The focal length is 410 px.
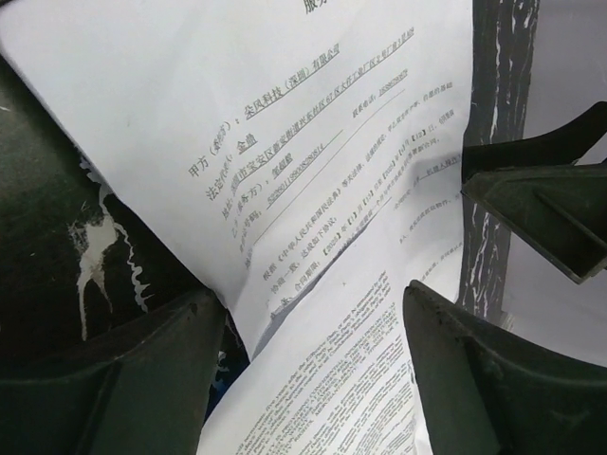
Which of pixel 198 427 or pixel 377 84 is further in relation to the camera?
pixel 377 84

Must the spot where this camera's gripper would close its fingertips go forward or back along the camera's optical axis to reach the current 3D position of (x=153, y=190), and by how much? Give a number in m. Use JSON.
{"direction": "back", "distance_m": 0.028}

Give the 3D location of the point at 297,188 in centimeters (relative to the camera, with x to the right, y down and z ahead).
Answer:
(-0.2, -1.6, 17.1)

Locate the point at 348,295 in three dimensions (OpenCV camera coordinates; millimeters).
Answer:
(25, 37, 220)

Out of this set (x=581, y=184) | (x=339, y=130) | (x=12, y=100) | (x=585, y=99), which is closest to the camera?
(x=12, y=100)

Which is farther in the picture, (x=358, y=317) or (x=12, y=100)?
(x=358, y=317)

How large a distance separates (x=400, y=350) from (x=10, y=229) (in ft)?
0.841

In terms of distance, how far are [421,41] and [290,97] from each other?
10.9 cm

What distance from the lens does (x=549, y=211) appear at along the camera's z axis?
215 millimetres

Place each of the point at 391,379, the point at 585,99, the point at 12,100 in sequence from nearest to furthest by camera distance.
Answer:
the point at 12,100
the point at 391,379
the point at 585,99

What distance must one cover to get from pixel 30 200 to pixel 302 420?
17.2 cm

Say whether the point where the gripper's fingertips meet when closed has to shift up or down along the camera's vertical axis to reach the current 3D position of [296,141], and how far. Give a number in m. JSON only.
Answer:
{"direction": "up", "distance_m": 0.053}

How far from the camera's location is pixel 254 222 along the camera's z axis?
15.6cm

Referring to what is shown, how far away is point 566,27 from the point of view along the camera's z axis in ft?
1.386

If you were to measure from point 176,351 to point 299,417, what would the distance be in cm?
13.6

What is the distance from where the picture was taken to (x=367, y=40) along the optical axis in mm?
184

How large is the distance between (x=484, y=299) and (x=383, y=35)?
0.400m

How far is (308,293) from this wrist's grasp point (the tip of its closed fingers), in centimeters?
4.4

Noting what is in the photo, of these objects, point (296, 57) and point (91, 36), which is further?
point (296, 57)

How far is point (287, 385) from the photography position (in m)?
0.196

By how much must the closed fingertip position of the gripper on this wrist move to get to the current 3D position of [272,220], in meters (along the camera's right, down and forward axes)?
(-0.015, -0.022, 0.014)

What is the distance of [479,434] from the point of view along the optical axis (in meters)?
0.075

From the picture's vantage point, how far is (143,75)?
112 millimetres

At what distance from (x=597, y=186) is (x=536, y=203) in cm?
3.0

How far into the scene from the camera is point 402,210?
250 millimetres

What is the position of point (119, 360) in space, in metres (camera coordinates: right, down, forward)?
(-0.032, 0.024, 0.073)

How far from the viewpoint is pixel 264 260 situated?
0.165 m
